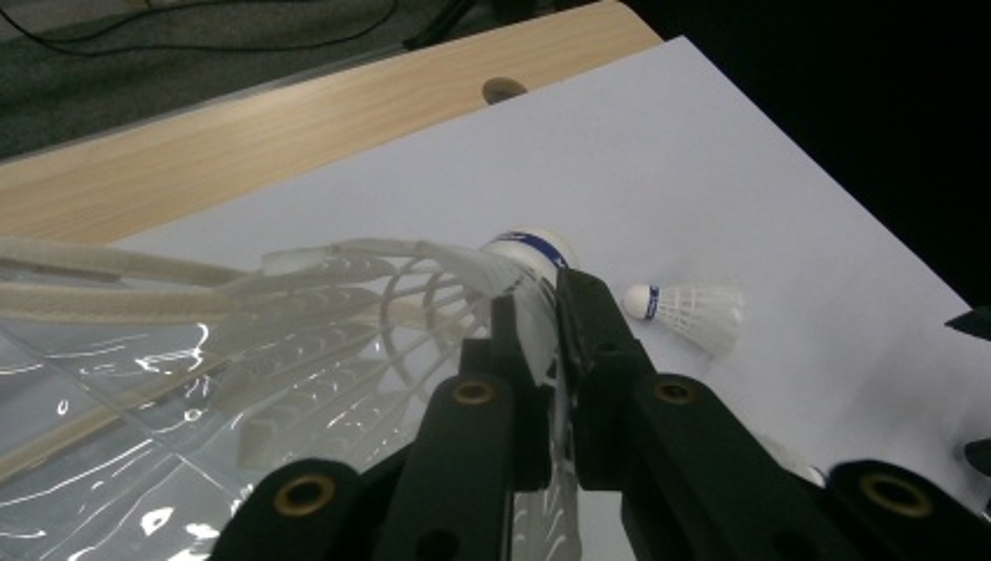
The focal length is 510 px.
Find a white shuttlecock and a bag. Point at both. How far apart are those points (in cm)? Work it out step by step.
White shuttlecock: pixel (700, 309), depth: about 35.6 cm
Bag: pixel (197, 372), depth: about 27.9 cm
Difference across the image: about 31.0 cm
Depth difference = 35.6 - 27.9 = 7.7 cm
Total distance = sqrt(difference across the image^2 + depth difference^2) = sqrt(31.0^2 + 7.7^2) = 31.9 cm
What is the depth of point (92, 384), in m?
0.271
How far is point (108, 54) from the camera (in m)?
1.139
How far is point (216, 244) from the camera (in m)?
0.329
